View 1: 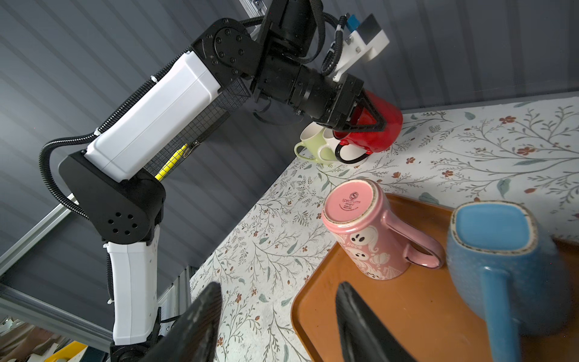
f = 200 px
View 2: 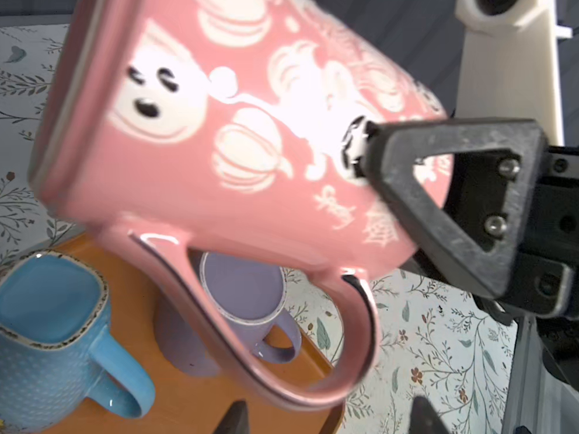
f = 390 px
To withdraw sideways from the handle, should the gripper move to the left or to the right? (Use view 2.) right
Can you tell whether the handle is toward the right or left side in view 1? right
